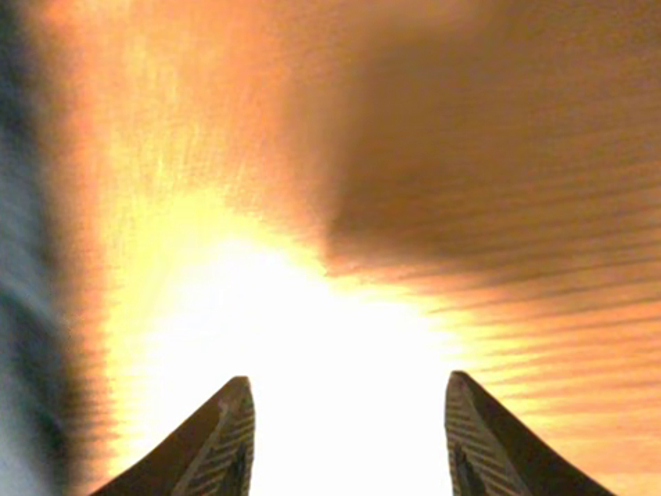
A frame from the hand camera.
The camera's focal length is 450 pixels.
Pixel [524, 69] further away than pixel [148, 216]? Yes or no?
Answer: No
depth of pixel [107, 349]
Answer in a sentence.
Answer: The camera is 6.0 in from pixel [107, 349].
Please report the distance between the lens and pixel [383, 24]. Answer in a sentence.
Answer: Its depth is about 5.0 in.
